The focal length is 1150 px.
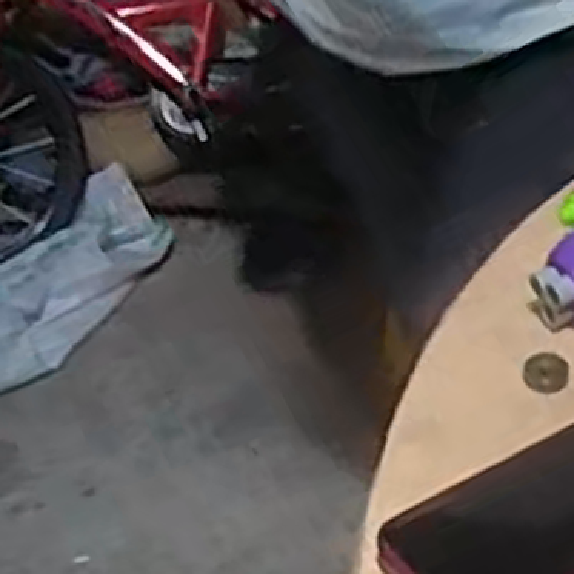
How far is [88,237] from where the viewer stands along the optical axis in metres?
1.895

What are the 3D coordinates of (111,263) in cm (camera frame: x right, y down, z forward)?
(-28.6, -3.8, 190.5)

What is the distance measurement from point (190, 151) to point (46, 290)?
37.8 centimetres

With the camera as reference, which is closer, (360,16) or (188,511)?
(360,16)

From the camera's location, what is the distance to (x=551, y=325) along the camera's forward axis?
23.96 inches

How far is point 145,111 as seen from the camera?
200.6 centimetres

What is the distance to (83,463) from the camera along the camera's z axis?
5.316 ft

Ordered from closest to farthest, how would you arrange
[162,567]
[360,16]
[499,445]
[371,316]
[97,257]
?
1. [499,445]
2. [360,16]
3. [162,567]
4. [371,316]
5. [97,257]

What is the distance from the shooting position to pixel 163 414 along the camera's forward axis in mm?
1680

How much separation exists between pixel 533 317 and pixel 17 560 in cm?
104.1

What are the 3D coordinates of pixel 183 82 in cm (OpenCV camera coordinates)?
(-17.7, -35.2, 198.5)

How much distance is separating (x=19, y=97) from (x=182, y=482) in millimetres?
770

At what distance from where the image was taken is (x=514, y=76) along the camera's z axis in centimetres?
170.6

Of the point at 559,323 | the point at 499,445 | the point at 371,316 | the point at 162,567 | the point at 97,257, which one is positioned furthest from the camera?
the point at 97,257

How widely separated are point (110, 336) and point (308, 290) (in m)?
0.312

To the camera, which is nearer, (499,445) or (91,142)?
(499,445)

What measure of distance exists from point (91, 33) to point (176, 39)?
147mm

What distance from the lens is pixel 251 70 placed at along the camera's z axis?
1.949m

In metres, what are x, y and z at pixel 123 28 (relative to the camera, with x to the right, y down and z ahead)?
(-0.269, -0.428, 1.915)

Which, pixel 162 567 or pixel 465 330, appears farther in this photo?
pixel 162 567

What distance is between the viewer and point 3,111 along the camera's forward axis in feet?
6.533

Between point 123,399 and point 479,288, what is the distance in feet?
3.705

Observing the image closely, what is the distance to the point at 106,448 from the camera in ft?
5.382
